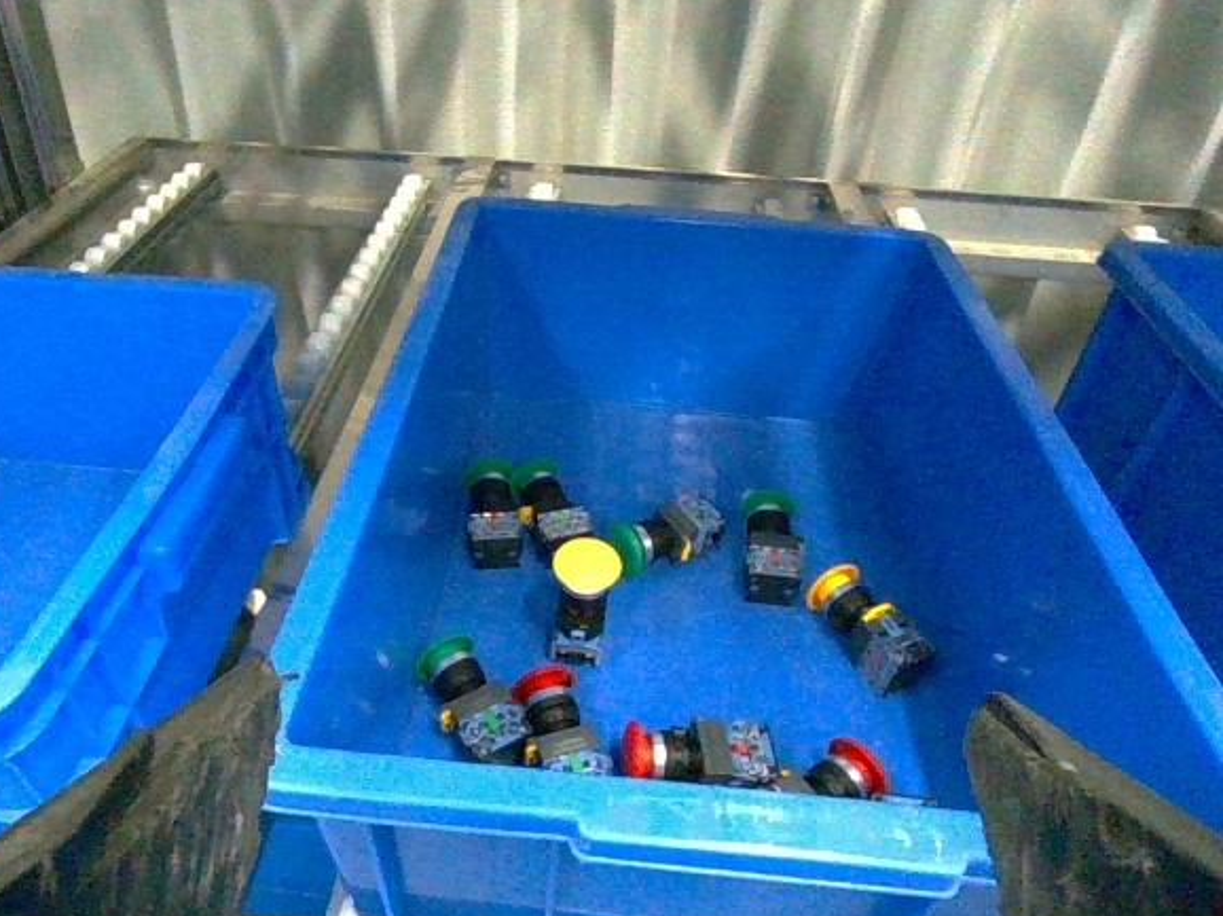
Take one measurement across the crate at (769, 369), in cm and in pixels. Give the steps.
True span ≈ 36.1 cm
Edge pixels: (314, 560), (1190, 640)
Apparent span = √((1190 - 314)² + (640 - 560)²) = 880 px
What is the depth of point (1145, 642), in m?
0.335
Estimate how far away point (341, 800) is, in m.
0.281
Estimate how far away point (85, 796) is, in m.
0.073
